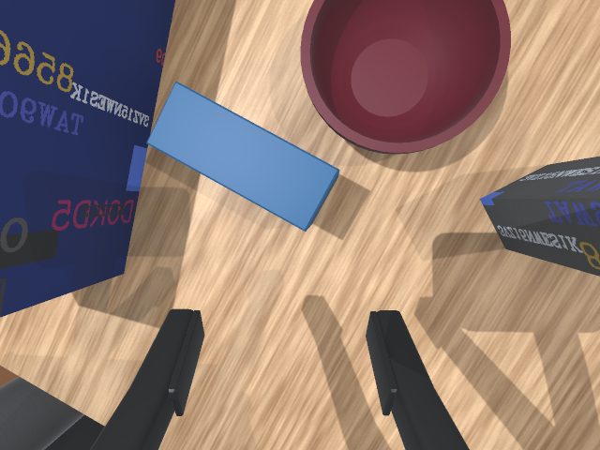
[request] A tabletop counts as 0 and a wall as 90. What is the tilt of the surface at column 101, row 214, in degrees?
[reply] roughly 90°
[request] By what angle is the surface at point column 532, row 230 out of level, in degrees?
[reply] roughly 90°
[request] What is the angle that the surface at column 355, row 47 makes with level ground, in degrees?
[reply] roughly 36°
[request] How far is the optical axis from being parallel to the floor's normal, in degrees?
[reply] roughly 7°
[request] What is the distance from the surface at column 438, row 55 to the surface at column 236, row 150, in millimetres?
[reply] roughly 113 mm
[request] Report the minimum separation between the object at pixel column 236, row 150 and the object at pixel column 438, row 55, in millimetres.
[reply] roughly 14 mm
